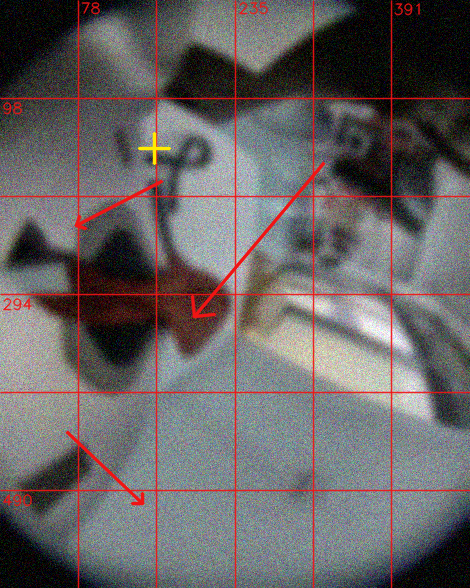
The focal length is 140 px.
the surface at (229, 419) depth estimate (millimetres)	326
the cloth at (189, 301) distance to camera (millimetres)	102
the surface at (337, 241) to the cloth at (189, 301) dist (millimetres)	3776
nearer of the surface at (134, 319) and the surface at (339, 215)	surface at (134, 319)
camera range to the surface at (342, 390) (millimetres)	382
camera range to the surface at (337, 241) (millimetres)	2720
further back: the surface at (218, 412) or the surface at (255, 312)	surface at (255, 312)
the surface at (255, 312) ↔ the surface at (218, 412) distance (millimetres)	361
